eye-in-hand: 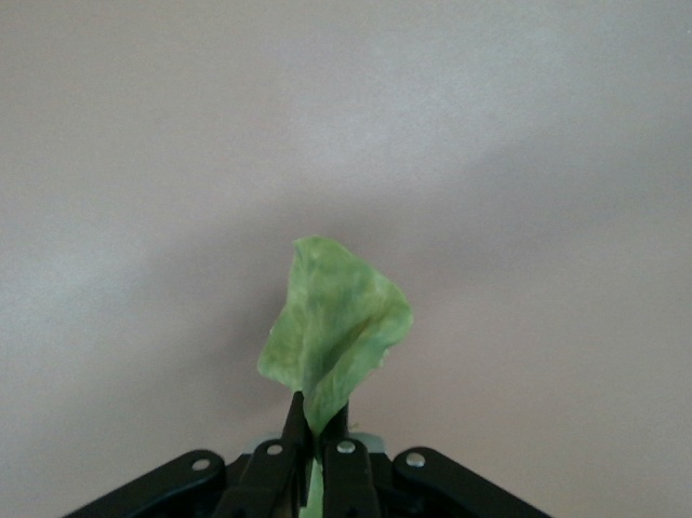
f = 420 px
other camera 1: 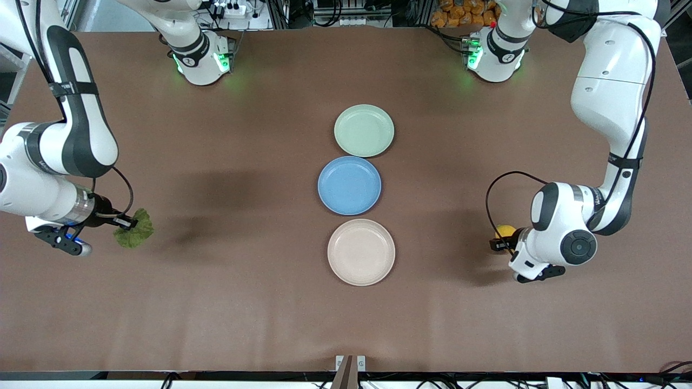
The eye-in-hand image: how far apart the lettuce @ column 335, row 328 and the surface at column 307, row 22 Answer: approx. 23.1cm
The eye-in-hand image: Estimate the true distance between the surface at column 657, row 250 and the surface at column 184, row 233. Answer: approx. 35.1cm
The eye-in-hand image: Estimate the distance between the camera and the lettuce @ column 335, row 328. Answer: approx. 15.1cm
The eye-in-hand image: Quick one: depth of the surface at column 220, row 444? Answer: approx. 34.4cm
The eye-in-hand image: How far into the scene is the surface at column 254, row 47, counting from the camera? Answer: approx. 28.7cm
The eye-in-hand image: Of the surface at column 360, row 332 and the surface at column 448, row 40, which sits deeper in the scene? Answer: the surface at column 448, row 40
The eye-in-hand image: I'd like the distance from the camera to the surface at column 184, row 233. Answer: approx. 31.2cm
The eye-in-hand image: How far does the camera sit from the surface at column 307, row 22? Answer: approx. 28.3cm
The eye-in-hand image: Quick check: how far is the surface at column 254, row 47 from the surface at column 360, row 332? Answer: approx. 23.1cm
